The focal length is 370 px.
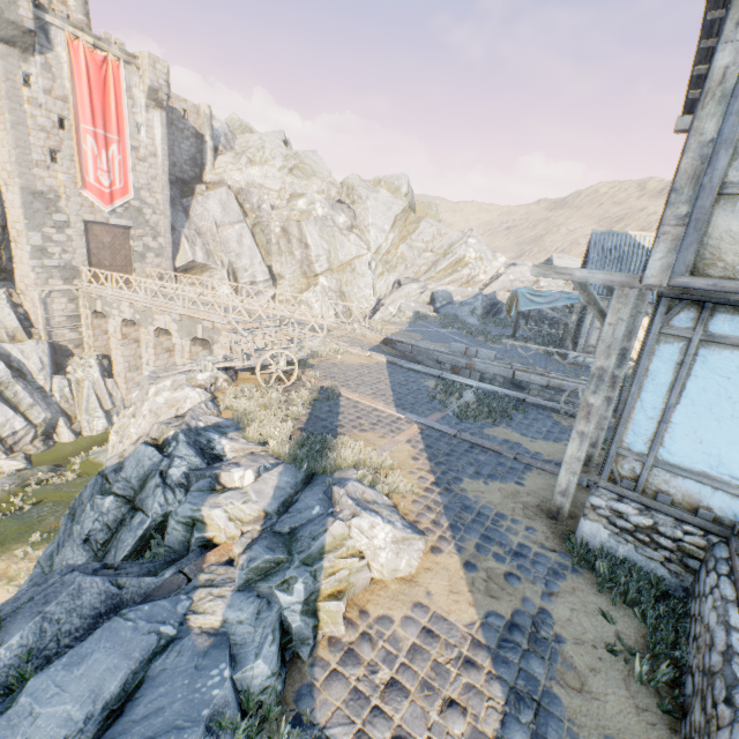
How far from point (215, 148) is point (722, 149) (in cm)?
3893

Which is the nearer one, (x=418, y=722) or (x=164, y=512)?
(x=418, y=722)

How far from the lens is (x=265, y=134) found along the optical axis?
3847cm

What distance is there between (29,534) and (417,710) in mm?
16325

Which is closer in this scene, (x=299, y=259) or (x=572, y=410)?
(x=572, y=410)

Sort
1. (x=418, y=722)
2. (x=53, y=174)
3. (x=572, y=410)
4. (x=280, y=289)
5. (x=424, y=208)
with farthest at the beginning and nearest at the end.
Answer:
(x=424, y=208) > (x=280, y=289) > (x=53, y=174) > (x=572, y=410) > (x=418, y=722)

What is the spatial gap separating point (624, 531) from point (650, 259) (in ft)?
12.4

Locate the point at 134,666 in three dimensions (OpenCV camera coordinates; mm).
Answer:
(-2112, 2672, 3320)

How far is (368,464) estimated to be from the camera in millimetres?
7039

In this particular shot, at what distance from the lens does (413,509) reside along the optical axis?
6.19 m

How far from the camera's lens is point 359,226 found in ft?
120

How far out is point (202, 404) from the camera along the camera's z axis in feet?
27.5

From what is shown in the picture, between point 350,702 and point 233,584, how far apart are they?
167 cm

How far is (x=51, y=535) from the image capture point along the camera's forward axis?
1338 cm

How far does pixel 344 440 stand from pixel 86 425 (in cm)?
2213

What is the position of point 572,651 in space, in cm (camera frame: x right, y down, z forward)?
(227, 316, 414)

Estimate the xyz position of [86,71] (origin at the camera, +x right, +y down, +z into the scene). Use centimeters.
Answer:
(-1622, -1708, 2114)

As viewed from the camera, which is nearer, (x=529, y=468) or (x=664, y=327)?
(x=664, y=327)

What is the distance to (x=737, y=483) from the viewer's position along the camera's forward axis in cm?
464

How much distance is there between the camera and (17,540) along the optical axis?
42.7 feet

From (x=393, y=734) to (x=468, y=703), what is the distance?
793mm

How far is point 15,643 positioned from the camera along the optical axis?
3.35 meters

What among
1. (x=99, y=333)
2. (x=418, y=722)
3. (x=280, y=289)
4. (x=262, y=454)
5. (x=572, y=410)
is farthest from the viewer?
(x=280, y=289)
